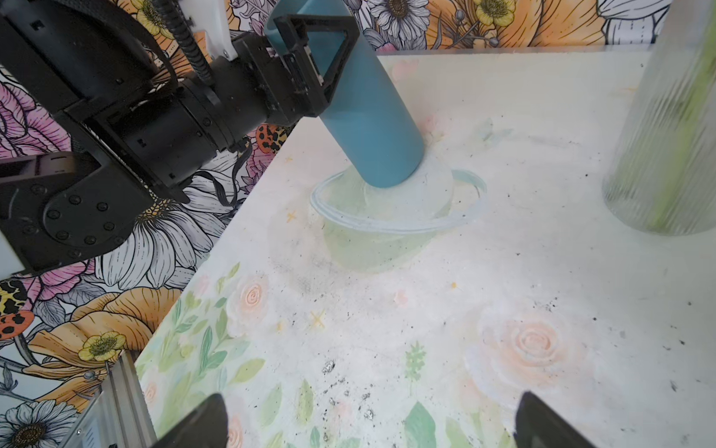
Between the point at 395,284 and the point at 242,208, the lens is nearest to the point at 395,284.
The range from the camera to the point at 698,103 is 17 cm.
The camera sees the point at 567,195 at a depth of 29 cm.
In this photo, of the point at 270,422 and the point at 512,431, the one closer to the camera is the point at 512,431.
